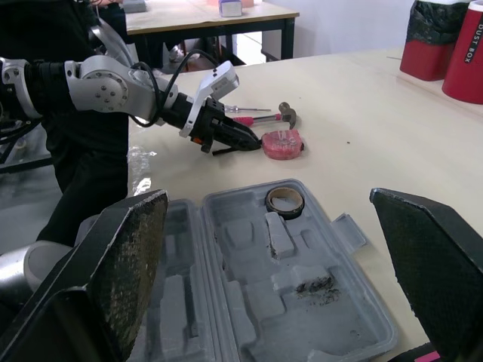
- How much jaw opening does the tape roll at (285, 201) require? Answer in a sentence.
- The tape roll at (285, 201) is roughly 0.042 metres across.
